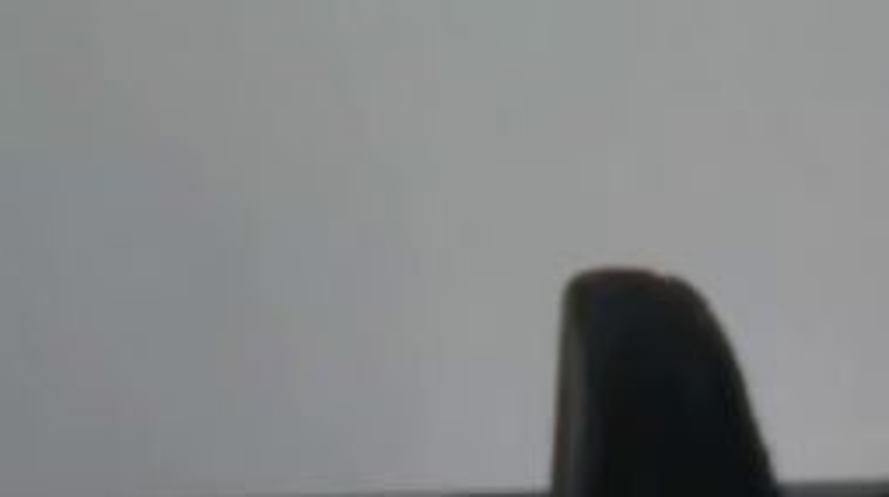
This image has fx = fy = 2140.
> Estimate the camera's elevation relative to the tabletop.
46.7 cm
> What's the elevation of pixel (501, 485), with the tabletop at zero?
0.0 cm
